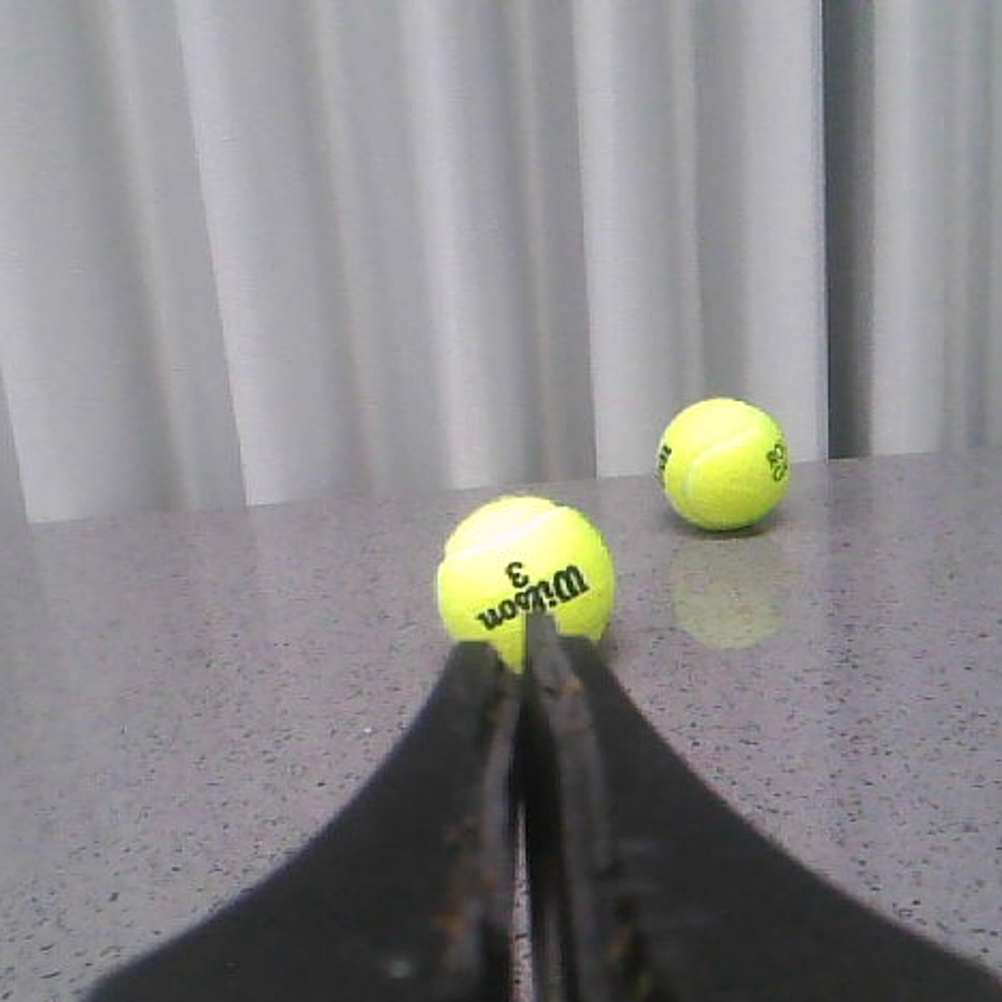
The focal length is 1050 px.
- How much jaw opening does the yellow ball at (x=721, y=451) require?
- Probably around 6.4 centimetres.
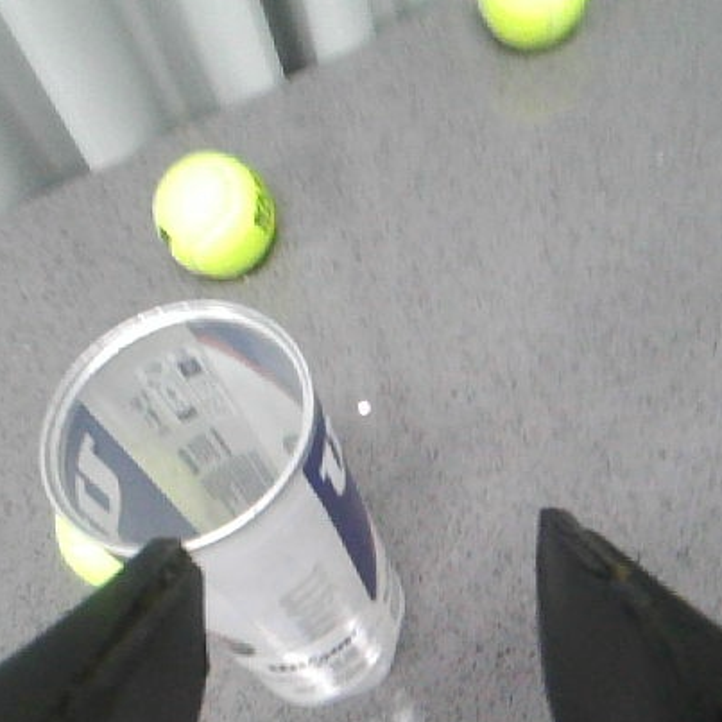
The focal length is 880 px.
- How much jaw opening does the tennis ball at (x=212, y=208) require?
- Probably around 7.0 centimetres.
